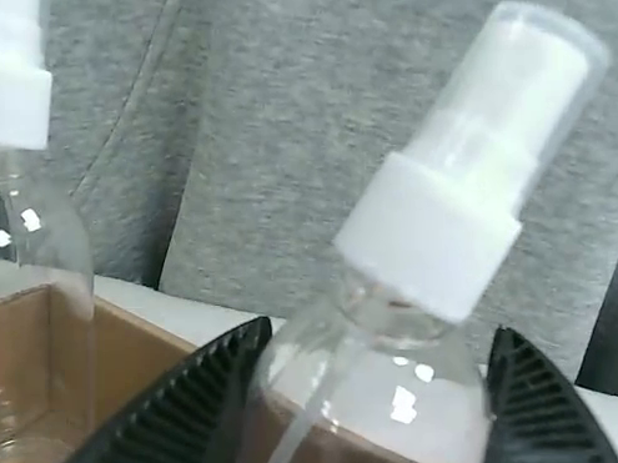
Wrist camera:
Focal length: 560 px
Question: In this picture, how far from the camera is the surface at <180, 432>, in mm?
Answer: Approx. 93 millimetres.

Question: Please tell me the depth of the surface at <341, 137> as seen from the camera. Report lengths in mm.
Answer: Approx. 220 millimetres.

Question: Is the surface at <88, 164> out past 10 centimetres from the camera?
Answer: Yes.

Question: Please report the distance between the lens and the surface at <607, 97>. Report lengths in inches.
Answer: Approx. 7.5 inches.

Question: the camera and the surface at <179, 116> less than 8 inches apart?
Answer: No.

